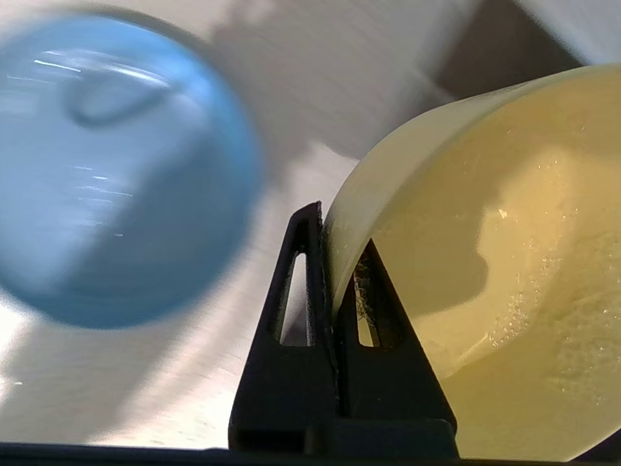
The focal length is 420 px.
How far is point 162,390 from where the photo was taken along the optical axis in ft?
1.081

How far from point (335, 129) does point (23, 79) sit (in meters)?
0.216

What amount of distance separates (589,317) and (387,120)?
22.4 cm

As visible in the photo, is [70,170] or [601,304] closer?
[601,304]

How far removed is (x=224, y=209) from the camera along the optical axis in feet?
1.028

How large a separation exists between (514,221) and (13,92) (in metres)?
0.289

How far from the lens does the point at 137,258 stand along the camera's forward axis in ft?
0.979

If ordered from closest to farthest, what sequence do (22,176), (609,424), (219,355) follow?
1. (609,424)
2. (22,176)
3. (219,355)

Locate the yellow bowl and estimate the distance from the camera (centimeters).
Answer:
[544, 258], 16.9 centimeters

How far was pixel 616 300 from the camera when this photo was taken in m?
0.159

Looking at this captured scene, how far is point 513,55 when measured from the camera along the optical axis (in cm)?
37.8

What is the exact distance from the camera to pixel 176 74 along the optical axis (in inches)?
10.90

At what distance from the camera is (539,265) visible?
17.0cm

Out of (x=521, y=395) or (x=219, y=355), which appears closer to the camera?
(x=521, y=395)

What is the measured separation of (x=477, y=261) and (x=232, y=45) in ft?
0.736

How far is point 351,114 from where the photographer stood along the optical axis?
13.16 inches

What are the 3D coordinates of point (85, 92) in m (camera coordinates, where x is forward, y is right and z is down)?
(0.264, -0.148, -0.092)

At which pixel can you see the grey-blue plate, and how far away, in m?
(99,167), 0.277 m

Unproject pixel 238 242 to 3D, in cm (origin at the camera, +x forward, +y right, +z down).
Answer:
(32.3, -5.7, 0.7)
